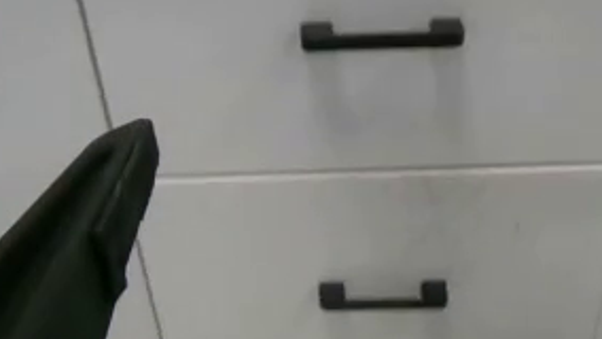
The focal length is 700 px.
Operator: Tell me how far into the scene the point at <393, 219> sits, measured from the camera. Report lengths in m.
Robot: 0.51 metres.
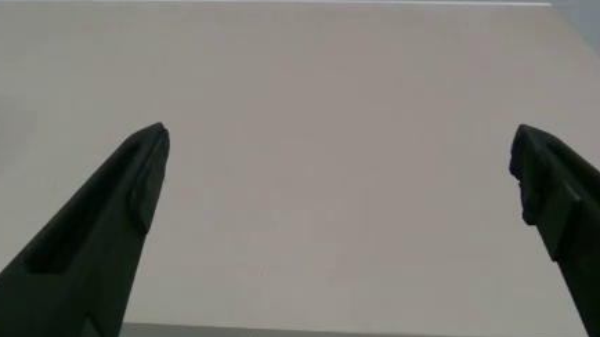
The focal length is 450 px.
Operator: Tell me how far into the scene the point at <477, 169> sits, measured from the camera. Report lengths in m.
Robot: 0.44 metres.
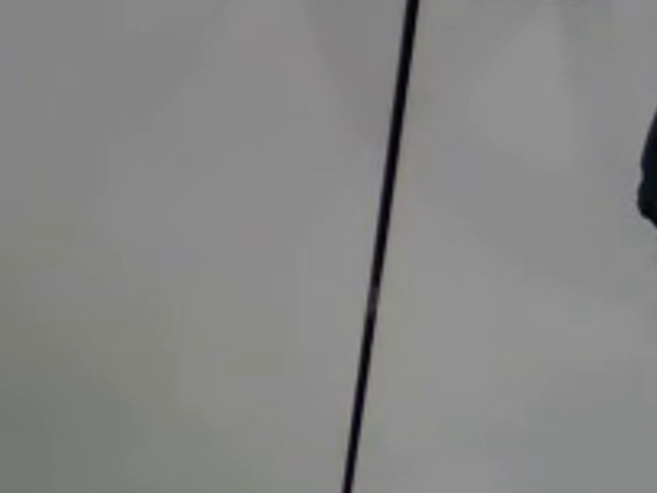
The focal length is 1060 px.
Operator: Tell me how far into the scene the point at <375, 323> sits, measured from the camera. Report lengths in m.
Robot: 0.44 metres.
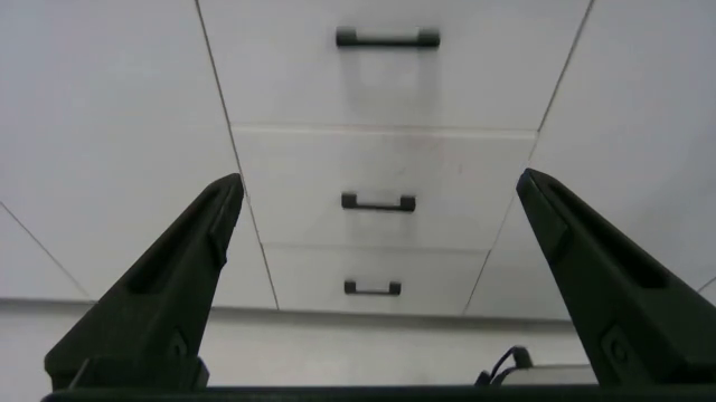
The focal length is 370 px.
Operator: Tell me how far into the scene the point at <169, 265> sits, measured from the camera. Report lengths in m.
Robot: 0.09 metres.
